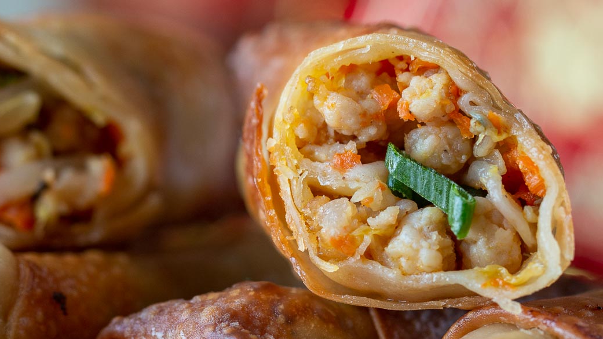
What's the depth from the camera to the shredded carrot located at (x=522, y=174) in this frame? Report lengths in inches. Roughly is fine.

6 inches from the camera.

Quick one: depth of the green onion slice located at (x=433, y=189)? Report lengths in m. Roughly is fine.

Looks like 0.15 meters.

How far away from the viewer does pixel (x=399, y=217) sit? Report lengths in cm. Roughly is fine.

About 15 centimeters from the camera.

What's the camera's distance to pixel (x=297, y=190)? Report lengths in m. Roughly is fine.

0.15 meters, roughly.

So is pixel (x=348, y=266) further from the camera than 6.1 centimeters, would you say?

yes

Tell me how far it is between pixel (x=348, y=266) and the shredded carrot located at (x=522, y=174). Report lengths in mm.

I'd say 24 millimeters.

